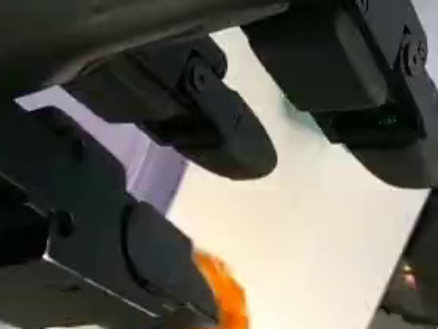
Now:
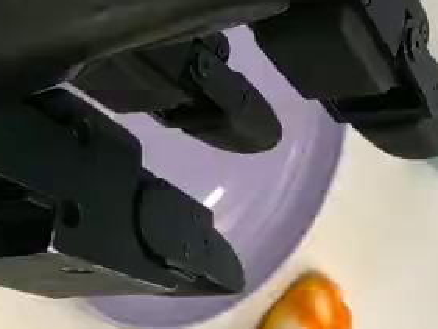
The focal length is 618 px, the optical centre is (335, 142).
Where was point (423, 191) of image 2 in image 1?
[309, 158]
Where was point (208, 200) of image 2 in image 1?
hidden
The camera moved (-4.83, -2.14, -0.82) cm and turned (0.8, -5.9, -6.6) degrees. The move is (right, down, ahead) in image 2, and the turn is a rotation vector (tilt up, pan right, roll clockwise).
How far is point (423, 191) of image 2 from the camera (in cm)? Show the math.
In image 1: (309, 158)
Lens distortion: small
Corrected for the turn = (309, 158) rotated by (-0.8, 5.9, 6.6) degrees = (370, 167)
Shift in x = 370 − 423 = -53 px
Pixels from centre = 370 − 335 = 35 px
Depth = (focal length × move right − pixels from centre × move ahead) / shift = (618 × (-4.83) − 35 × (-0.82)) / (-53) = (-2984.94 − (-28.7)) / (-53) = -2956.24 / (-53) = 55.8 cm
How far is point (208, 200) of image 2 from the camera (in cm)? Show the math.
In image 1: hidden, so can't triangulate
Depth ≈ 34.5 cm
